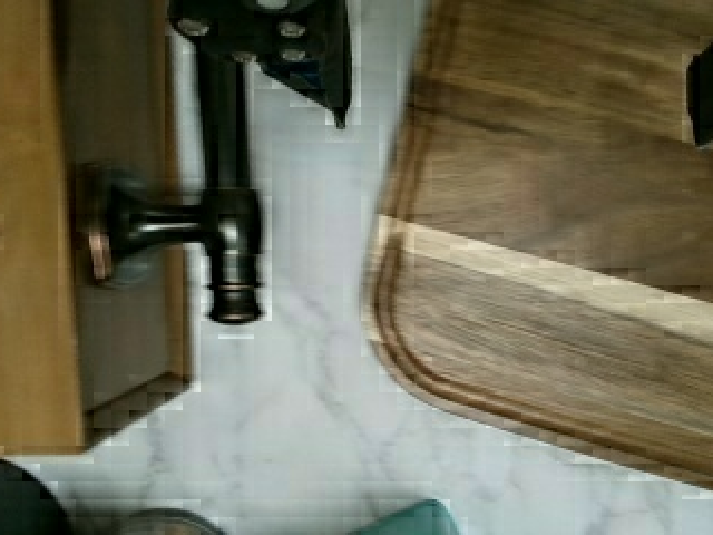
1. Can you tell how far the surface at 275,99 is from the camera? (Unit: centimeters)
I'd estimate 36.4 centimeters.
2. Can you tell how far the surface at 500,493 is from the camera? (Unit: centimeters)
I'd estimate 36.4 centimeters.
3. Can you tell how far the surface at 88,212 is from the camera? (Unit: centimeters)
I'd estimate 26.7 centimeters.
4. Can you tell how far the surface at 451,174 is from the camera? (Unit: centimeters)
I'd estimate 34.4 centimeters.
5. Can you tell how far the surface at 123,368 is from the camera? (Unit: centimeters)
I'd estimate 29.7 centimeters.
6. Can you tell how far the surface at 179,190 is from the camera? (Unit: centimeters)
I'd estimate 36.7 centimeters.
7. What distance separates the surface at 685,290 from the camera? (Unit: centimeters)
I'd say 33.7 centimeters.
